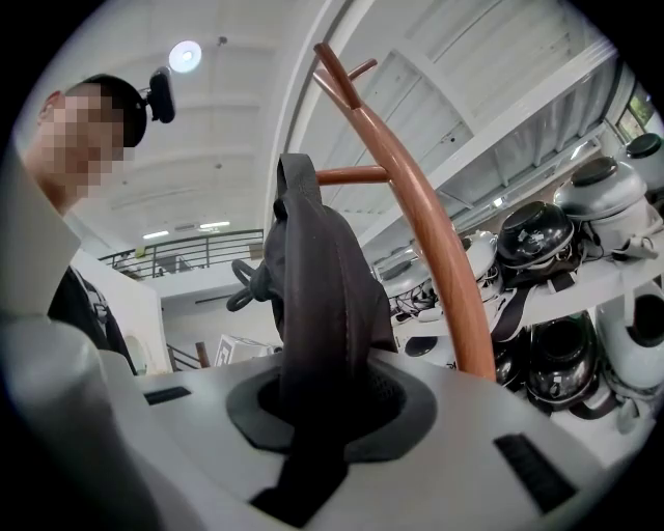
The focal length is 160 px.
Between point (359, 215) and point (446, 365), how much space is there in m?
2.55

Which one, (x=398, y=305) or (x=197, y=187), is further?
(x=197, y=187)

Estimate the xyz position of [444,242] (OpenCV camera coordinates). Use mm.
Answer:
(84, -19, 101)

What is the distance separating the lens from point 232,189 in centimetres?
377.8

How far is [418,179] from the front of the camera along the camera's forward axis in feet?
0.36

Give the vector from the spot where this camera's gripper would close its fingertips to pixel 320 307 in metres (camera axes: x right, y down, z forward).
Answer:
(0.002, -0.034, -0.033)

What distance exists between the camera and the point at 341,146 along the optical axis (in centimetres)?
124.7

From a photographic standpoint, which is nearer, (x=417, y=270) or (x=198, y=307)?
(x=417, y=270)

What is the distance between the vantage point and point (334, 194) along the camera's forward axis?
2004 millimetres

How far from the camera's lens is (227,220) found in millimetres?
4307

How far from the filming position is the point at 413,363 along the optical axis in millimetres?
71

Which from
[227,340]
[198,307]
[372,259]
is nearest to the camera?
[227,340]

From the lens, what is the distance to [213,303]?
3.41m

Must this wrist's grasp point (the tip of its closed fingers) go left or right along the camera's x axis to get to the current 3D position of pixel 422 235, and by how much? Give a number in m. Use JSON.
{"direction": "right", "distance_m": 0.078}

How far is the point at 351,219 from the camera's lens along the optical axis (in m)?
2.61

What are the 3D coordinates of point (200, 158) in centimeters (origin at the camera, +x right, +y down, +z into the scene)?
(-316.7, -268.7, 276.0)

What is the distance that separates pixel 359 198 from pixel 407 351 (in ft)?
6.92

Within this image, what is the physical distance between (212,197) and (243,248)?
6.824ft

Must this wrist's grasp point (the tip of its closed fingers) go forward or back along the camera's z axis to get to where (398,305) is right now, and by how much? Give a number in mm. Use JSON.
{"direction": "forward", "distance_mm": 558}

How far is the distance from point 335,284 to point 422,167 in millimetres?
2493

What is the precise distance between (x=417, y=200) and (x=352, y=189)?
213.0 centimetres

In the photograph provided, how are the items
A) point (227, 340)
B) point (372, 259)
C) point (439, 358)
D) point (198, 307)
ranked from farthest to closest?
point (198, 307)
point (372, 259)
point (439, 358)
point (227, 340)

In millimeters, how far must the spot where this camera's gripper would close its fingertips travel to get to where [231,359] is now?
146

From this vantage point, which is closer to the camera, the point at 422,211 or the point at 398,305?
the point at 422,211

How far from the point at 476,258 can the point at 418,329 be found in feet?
1.06

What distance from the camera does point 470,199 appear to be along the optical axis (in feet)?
2.00

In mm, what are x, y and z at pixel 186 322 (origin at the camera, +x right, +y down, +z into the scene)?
(-3542, 1343, 2985)
